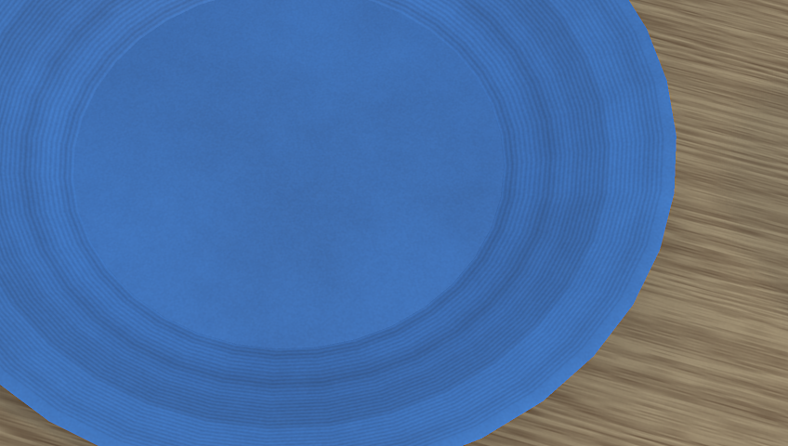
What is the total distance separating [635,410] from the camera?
1.369ft

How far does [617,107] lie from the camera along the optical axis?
44.3 centimetres

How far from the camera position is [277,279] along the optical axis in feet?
1.405

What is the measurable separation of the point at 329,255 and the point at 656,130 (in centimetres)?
8.9

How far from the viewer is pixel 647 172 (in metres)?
0.430

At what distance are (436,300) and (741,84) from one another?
111 millimetres

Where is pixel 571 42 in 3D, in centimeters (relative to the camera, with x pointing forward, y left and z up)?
(45.6, -4.7, 4.8)

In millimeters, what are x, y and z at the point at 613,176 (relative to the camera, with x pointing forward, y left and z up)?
(433, -56, 12)

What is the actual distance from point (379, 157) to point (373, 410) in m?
0.078

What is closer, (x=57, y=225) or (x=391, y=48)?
(x=57, y=225)

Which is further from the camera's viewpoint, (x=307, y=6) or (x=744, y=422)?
(x=307, y=6)

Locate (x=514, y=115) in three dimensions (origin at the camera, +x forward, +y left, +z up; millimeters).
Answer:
(454, -32, 29)

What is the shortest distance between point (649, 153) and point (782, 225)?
43 millimetres

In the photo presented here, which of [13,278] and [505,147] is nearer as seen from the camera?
[13,278]

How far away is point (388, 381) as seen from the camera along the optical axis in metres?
0.407

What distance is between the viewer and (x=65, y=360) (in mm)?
402

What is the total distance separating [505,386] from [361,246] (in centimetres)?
5.9

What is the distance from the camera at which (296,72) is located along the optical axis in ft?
1.513

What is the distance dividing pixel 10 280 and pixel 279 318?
6.6cm

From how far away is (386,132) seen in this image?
0.452 metres

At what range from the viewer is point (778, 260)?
44.0 cm
